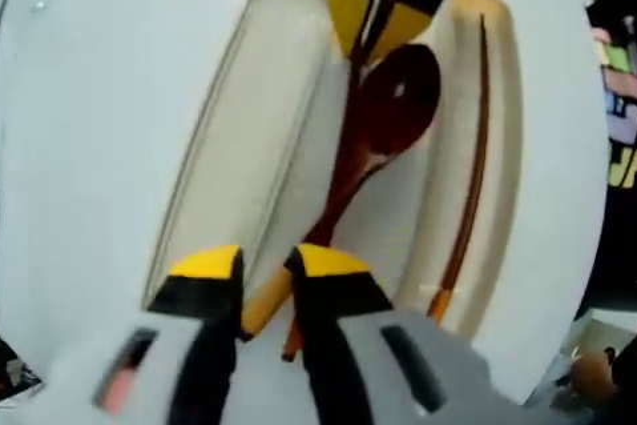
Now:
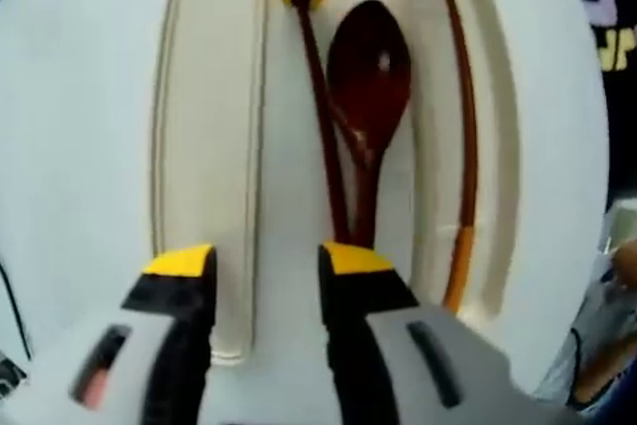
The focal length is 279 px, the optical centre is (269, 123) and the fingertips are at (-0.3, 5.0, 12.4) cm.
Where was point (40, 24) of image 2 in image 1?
out of view
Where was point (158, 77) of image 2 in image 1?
[213, 80]
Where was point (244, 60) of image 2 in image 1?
[294, 89]
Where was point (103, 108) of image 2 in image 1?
[153, 89]
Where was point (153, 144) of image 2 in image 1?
[194, 135]
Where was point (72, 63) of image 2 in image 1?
[133, 37]
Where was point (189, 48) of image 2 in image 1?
[248, 64]
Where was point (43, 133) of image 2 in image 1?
[85, 91]
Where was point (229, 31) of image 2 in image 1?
[288, 60]
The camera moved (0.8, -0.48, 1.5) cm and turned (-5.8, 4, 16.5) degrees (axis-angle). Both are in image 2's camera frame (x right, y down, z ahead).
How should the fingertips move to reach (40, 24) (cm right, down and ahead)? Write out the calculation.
In image 1: out of view, so can't triangulate
Depth by eye ≈ 16.2 cm
Right of the camera ≈ -19.1 cm
Down from the camera ≈ -8.2 cm
From the fingertips = (right, down, depth) - fingertips = (-19.1, -8.2, 16.2) - (-0.3, 5.0, 12.4) = (-18.8, -13.2, 3.8) cm
Between the fingers? no
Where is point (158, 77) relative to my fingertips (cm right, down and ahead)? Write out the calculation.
In image 1: (213, 80)
Lens distortion: too large to triangulate
Depth by eye ≈ 13.9 cm
Right of the camera ≈ -5.9 cm
Down from the camera ≈ -2.4 cm
From the fingertips = (right, down, depth) - fingertips = (-5.9, -2.4, 13.9) - (-0.3, 5.0, 12.4) = (-5.6, -7.4, 1.5) cm
Between the fingers? no
